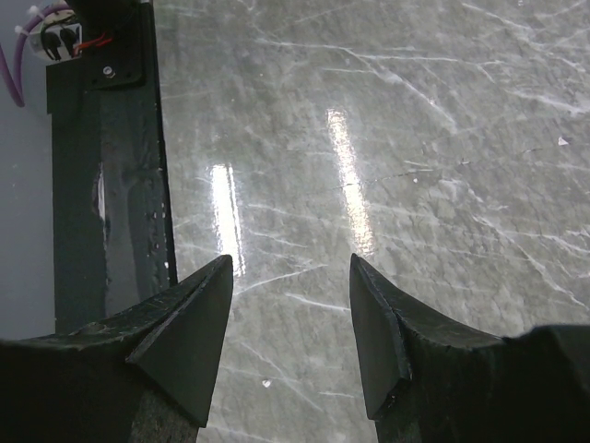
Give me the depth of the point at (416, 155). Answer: 37.8 cm
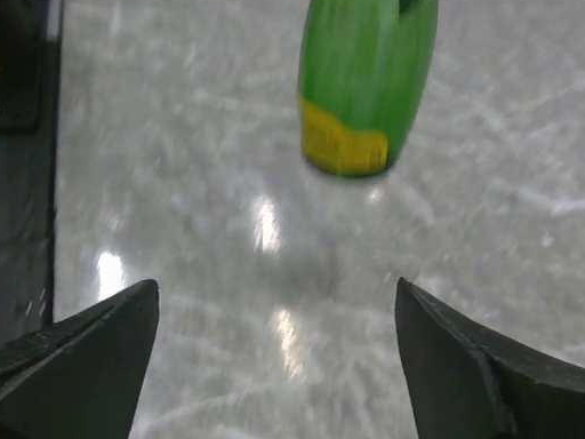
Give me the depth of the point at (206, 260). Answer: 35.2 cm
